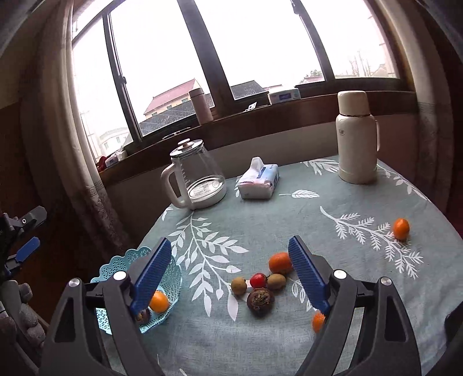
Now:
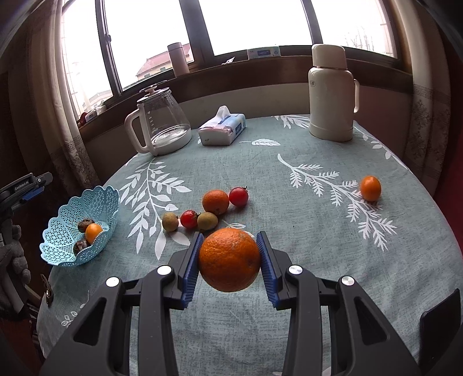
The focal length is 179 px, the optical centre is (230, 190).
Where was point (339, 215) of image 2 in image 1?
[380, 257]
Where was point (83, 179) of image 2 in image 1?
[106, 225]
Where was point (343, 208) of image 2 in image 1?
[382, 251]
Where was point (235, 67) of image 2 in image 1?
[258, 113]
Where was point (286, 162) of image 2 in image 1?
[329, 214]
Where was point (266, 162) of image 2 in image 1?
[312, 216]
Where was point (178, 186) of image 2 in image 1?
[233, 247]
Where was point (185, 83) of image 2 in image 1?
[210, 130]
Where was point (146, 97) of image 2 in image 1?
[180, 151]
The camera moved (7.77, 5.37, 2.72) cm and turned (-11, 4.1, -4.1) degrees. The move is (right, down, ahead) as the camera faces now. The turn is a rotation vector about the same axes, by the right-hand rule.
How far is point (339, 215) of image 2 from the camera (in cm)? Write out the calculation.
In image 1: (380, 257)
Lens distortion: too large to triangulate
Depth ≈ 21.2 cm
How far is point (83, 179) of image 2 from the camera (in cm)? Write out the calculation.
In image 1: (106, 225)
Lens distortion: too large to triangulate
Depth ≈ 79.7 cm
